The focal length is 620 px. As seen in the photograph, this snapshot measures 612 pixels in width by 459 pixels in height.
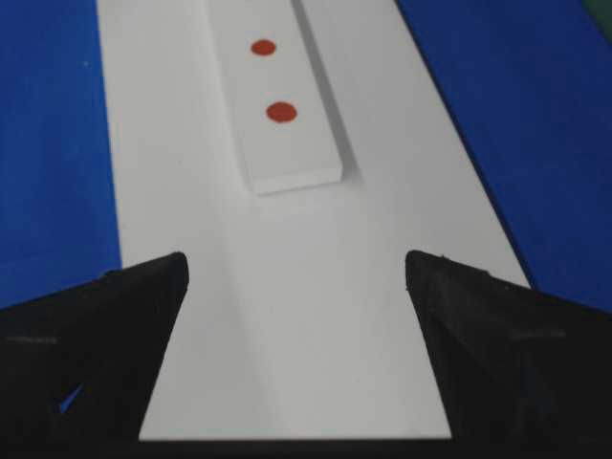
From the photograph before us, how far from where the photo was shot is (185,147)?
0.412 meters

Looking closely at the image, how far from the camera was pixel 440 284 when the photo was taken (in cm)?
12.9

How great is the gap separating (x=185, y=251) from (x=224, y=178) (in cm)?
5.6

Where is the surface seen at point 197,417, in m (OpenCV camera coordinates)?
(-0.053, 0.091, 0.317)

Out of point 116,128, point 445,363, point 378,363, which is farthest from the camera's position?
point 116,128

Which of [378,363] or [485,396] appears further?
[378,363]

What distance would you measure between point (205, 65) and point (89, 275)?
0.181 m

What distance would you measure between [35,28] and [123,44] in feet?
0.261

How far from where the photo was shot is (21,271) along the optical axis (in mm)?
371

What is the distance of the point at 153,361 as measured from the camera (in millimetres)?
136

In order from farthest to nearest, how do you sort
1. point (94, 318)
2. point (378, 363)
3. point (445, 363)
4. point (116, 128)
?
1. point (116, 128)
2. point (378, 363)
3. point (445, 363)
4. point (94, 318)

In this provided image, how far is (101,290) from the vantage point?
11.3 centimetres

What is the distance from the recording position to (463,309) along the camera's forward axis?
0.114 meters

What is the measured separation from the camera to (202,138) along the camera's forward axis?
1.362ft

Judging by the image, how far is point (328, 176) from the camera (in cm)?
38.1

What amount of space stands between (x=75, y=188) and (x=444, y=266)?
325mm

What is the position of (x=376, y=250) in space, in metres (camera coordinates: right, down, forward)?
(0.044, 0.007, 0.367)

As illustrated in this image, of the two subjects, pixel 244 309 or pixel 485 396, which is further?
pixel 244 309

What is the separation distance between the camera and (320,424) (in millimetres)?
313

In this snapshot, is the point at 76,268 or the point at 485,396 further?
the point at 76,268

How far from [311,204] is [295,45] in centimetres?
12.5

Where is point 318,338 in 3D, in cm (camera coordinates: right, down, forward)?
(0.9, 5.5, 33.8)

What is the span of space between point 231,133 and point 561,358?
350 millimetres
